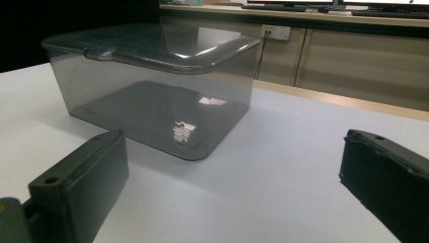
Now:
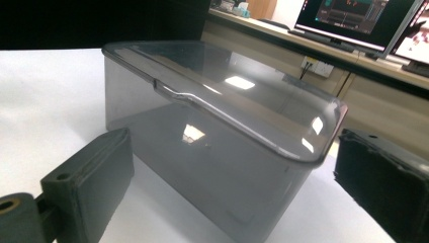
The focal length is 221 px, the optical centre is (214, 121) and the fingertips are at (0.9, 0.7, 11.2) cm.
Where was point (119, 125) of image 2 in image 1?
[82, 109]
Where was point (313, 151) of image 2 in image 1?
[206, 60]
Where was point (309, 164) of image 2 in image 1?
[201, 70]
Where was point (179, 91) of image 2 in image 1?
[103, 52]
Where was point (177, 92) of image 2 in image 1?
[101, 53]
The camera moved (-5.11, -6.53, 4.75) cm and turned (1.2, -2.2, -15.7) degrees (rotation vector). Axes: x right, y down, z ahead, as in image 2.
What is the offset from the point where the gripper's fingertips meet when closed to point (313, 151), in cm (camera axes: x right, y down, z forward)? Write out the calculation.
In image 1: (206, 60)
Lens distortion: small
With the camera's turn undone = (206, 60) rotated by (-1.2, 2.2, 15.7) degrees = (230, 66)
Shift in y = 66 - 151 = -85 px
Pixels from centre = 66 - 121 = -55 px
Depth = (focal length × move down - pixels from centre × move ahead) / shift = (221 × (-6.53) - (-55) × 4.75) / (-85) = (-1443.13 - (-261.25)) / (-85) = -1181.88 / (-85) = 13.9 cm
Right of the camera = (x - centre x) × depth / focal length = (313 - 214) × 13.9 / 221 = 6.2 cm
Down from the camera = (y - centre y) × depth / focal length = (151 - 121) × 13.9 / 221 = 1.9 cm
From the fingertips = (right, down, depth) - fingertips = (6.2, 1.9, 13.9) - (0.9, 0.7, 11.2) = (5.3, 1.2, 2.7) cm
Between the fingers? no
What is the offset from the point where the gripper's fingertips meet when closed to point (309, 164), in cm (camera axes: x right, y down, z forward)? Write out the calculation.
In image 1: (201, 70)
Lens distortion: small
With the camera's turn undone = (201, 70) rotated by (-1.2, 2.2, 15.7) degrees = (223, 74)
Shift in y = 74 - 164 = -90 px
Pixels from centre = 74 - 121 = -47 px
Depth = (focal length × move down - pixels from centre × move ahead) / shift = (221 × (-6.53) - (-47) × 4.75) / (-90) = (-1443.13 - (-223.25)) / (-90) = -1219.88 / (-90) = 13.6 cm
Right of the camera = (x - centre x) × depth / focal length = (309 - 214) × 13.6 / 221 = 5.8 cm
Down from the camera = (y - centre y) × depth / focal length = (164 - 121) × 13.6 / 221 = 2.6 cm
From the fingertips = (right, down, depth) - fingertips = (5.8, 2.6, 13.6) - (0.9, 0.7, 11.2) = (4.9, 1.9, 2.4) cm
Between the fingers? no
